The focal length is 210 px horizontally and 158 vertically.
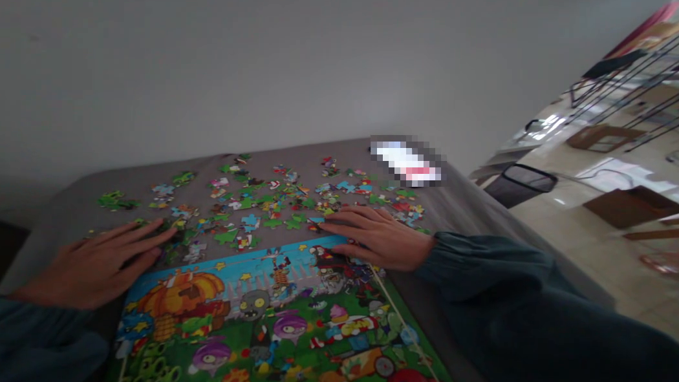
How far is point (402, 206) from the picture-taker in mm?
362

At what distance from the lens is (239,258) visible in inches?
9.99

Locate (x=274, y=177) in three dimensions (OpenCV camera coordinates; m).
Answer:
(-0.121, -0.032, 0.373)

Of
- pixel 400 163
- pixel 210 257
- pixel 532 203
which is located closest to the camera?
pixel 210 257

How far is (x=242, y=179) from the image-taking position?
359 millimetres

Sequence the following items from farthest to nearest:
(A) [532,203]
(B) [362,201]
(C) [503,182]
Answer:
(A) [532,203], (C) [503,182], (B) [362,201]

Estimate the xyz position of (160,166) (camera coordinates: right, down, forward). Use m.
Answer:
(-0.334, -0.062, 0.355)

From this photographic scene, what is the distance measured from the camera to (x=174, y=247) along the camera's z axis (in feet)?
0.828

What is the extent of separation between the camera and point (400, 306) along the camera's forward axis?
238mm

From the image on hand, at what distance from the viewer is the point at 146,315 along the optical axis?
0.189 metres

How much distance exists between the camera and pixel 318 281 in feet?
0.811

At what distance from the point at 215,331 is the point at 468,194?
449 millimetres

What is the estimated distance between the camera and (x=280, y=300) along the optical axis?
22.3 cm

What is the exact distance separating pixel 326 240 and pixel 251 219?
120mm

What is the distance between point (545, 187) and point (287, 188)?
1.326 metres

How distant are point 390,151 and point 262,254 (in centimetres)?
37.6

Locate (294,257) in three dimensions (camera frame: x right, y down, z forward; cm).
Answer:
(-6.0, 11.9, 26.6)

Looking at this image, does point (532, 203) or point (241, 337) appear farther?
point (532, 203)

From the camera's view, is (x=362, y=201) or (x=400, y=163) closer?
(x=362, y=201)

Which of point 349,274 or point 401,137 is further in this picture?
point 401,137

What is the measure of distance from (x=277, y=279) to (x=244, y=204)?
0.158 m

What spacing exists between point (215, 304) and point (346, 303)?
0.482ft

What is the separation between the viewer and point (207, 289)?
0.711 feet
